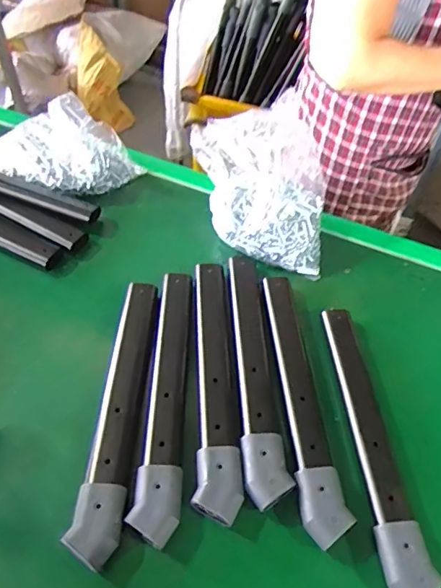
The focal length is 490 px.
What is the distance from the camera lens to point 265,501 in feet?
1.812

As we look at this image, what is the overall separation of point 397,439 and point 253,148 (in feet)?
1.582

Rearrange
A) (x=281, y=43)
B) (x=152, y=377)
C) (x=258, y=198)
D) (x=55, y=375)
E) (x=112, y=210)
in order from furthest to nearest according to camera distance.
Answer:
(x=281, y=43) > (x=112, y=210) > (x=258, y=198) > (x=55, y=375) > (x=152, y=377)

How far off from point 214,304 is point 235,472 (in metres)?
0.250

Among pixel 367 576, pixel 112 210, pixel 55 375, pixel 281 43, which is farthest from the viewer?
pixel 281 43

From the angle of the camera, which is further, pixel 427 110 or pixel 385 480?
pixel 427 110

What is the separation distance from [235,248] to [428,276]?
1.060ft

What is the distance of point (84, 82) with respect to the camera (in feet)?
7.236

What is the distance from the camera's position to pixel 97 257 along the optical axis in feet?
2.662

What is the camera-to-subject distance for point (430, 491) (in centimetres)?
58.4

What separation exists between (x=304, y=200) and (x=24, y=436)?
0.554 meters

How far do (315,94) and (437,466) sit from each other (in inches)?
26.77

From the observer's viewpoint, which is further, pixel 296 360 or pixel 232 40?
pixel 232 40

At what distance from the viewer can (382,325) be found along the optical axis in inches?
30.89

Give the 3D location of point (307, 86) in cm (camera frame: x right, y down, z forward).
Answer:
(16.5, -39.3, 93.1)

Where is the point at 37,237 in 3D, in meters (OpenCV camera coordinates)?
(-0.282, -0.087, 0.767)

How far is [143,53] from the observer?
2.476 metres

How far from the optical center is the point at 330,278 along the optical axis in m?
0.798

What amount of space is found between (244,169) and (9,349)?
1.477 feet

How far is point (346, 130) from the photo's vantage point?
922mm

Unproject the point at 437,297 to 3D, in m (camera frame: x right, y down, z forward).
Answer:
(0.354, 0.006, 0.801)

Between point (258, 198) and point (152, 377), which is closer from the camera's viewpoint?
point (152, 377)

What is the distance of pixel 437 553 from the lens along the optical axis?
54.5 cm
